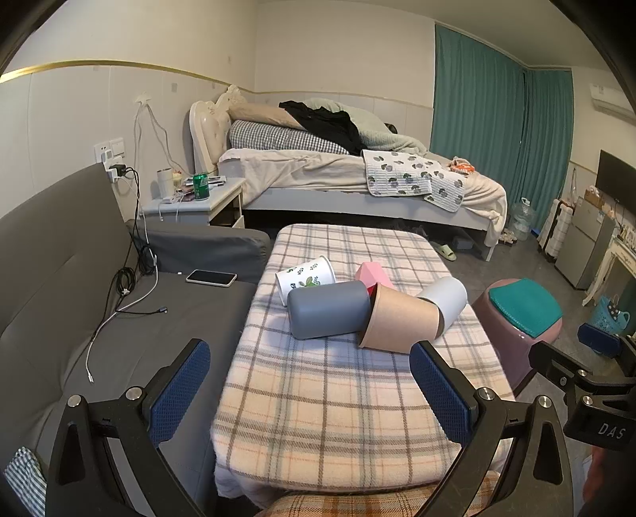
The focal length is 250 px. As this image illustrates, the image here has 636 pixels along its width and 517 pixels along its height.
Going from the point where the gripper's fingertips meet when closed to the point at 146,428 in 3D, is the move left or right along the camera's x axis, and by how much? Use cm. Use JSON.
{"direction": "left", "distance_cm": 5.0}

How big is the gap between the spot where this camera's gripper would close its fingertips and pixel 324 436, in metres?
0.160

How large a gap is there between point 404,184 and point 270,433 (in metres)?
1.410

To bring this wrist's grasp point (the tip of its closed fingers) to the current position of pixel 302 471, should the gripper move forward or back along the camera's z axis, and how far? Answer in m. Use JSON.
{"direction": "forward", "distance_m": 0.050}

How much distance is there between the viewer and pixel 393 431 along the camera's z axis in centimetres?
21.5

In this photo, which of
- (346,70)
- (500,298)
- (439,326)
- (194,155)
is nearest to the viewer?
(439,326)

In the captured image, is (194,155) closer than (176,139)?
No

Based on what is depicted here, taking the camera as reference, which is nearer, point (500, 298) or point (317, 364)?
point (317, 364)

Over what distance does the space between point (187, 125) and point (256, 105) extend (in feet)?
1.913

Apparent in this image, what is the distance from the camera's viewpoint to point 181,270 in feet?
2.566

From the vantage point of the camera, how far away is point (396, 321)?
269mm

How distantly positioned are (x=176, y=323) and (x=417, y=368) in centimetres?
64.4

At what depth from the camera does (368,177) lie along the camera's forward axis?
4.266 feet

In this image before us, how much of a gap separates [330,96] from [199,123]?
1.776m

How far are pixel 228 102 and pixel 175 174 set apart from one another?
0.887 metres

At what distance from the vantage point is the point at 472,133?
2.241 meters

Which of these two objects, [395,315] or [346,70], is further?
[346,70]

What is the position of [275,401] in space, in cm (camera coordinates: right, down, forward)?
(-3.7, 14.5, 24.8)

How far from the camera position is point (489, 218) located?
51.77 inches

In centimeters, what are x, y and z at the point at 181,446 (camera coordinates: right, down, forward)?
(-23.7, 32.1, 32.4)

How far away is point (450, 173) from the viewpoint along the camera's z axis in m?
1.275

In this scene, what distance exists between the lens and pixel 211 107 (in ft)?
4.045

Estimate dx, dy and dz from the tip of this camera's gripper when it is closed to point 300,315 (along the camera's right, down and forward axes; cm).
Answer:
(-0.9, 1.8, 16.4)

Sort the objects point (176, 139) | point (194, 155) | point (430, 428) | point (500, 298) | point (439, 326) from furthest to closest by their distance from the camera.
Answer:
point (194, 155) > point (176, 139) > point (500, 298) > point (439, 326) > point (430, 428)

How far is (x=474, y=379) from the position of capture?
10.14 inches

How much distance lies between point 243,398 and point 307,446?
0.092m

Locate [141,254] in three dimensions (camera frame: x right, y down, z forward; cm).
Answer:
(-60.2, -6.5, 73.2)
